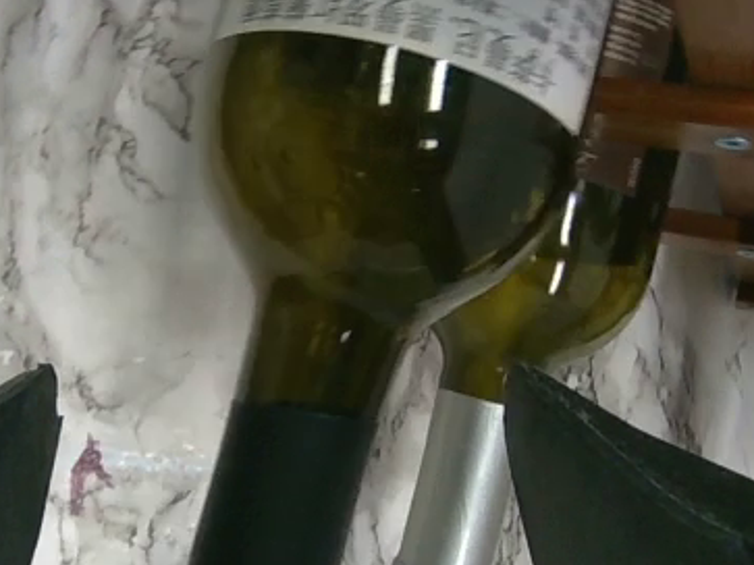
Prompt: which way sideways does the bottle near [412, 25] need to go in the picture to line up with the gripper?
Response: left

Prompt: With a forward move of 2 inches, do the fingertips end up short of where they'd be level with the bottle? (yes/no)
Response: no

